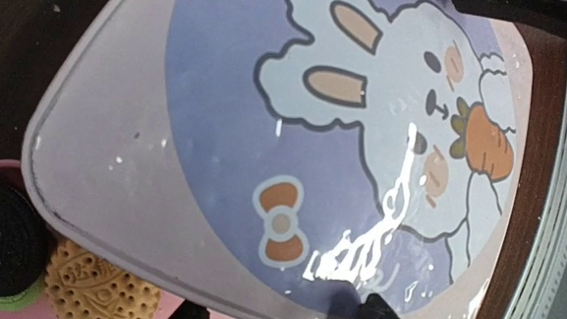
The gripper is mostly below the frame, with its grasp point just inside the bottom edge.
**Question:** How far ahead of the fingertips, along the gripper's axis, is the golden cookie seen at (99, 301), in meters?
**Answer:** 0.006 m

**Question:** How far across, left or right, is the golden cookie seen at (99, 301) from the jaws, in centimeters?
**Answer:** 7.1 cm left

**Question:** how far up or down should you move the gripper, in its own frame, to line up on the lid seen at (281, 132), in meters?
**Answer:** 0.053 m up

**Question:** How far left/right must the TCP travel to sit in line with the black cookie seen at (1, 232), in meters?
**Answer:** 0.104 m left

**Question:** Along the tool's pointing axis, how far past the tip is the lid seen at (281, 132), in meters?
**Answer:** 0.016 m

